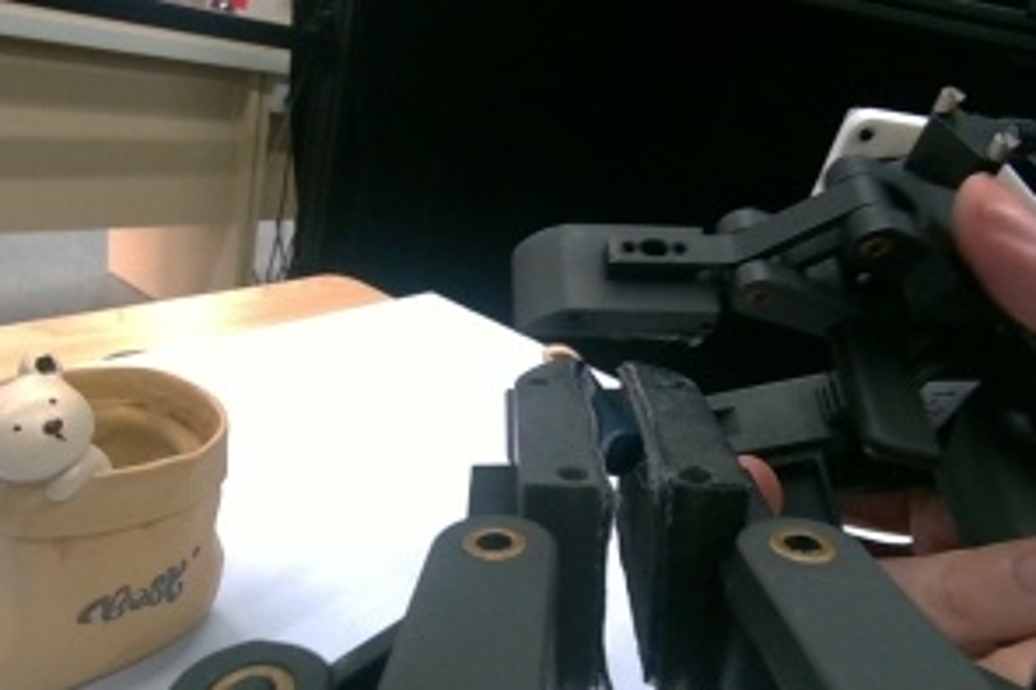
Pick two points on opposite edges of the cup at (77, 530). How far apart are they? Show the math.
Real size ~ 10.0 cm
Edges: (77, 369), (77, 684)
Size in the image = 684 - 369 = 315 px
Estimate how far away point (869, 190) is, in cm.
14.4
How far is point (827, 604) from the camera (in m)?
0.066
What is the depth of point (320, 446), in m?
0.391
